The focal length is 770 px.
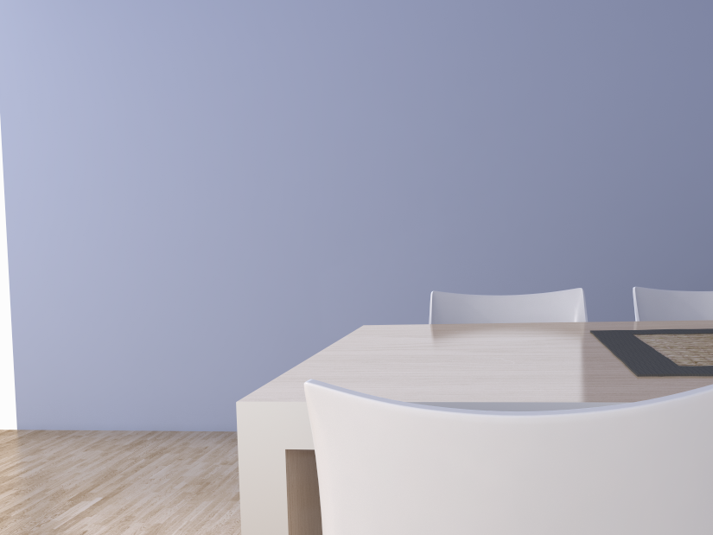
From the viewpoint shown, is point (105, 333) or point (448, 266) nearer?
point (448, 266)

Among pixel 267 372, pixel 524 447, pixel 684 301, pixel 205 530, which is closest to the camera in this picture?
pixel 524 447

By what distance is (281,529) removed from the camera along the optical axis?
107 cm

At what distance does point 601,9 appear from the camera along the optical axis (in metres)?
3.54

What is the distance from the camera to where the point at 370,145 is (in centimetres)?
376

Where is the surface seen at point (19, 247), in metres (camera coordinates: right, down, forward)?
(-1.79, -0.10, 4.14)

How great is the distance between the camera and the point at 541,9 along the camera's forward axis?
3.59 m

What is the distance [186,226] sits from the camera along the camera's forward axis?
156 inches

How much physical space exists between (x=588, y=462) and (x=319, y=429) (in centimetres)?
28

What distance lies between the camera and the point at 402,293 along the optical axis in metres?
3.76

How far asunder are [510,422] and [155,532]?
2.15 meters

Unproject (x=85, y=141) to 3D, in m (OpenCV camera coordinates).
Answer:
(-1.41, -0.66, 4.04)

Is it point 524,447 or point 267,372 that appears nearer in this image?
point 524,447

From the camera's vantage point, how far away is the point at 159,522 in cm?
265

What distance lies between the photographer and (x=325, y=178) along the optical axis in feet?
12.5

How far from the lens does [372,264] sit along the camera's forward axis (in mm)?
3782

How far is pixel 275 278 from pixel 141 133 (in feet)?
3.36

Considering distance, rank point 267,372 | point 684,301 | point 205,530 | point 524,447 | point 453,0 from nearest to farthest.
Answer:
point 524,447 < point 684,301 < point 205,530 < point 453,0 < point 267,372

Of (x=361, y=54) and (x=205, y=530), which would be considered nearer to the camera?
(x=205, y=530)

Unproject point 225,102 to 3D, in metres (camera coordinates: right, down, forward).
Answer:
(-0.66, -0.83, 3.89)

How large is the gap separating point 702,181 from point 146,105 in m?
2.74

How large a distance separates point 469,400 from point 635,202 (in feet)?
9.20

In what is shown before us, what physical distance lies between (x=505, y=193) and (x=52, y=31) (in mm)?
2483
